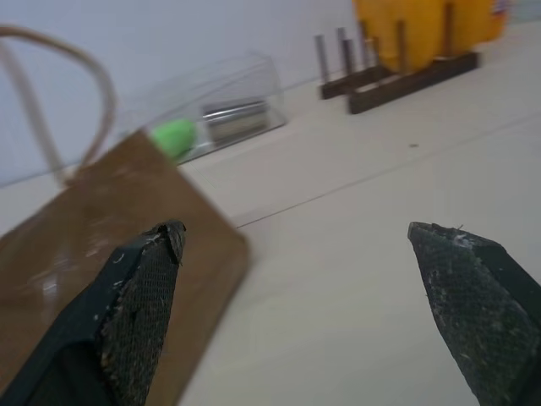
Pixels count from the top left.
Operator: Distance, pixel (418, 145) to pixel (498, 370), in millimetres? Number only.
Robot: 309
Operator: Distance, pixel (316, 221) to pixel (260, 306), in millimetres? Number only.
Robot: 92
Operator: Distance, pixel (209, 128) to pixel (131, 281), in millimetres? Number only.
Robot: 430
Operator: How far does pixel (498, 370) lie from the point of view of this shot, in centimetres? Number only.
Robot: 6.4
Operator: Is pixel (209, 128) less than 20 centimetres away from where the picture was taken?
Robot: no
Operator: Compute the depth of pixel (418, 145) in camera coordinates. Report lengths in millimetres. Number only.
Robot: 339
